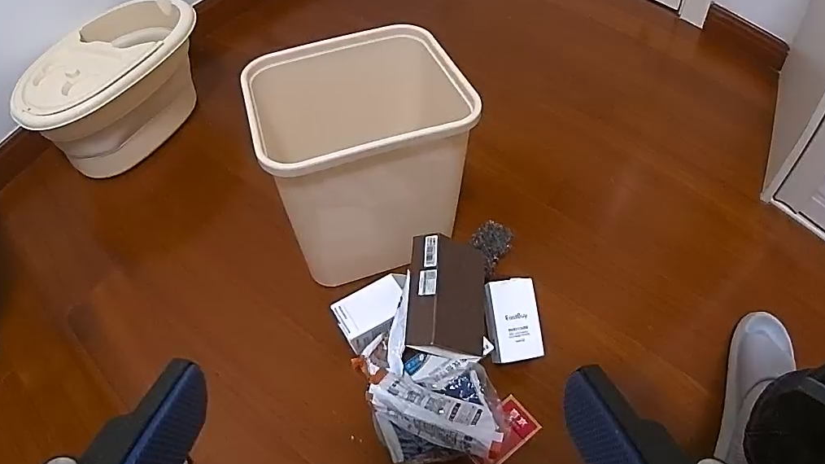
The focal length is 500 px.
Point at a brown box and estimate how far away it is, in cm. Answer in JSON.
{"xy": [444, 296], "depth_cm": 55.2}
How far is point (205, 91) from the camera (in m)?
0.97
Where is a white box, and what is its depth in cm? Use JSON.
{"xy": [513, 321], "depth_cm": 56.0}
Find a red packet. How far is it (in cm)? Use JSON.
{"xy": [516, 426], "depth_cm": 53.0}
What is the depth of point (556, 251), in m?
0.70
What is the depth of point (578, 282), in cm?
66.5
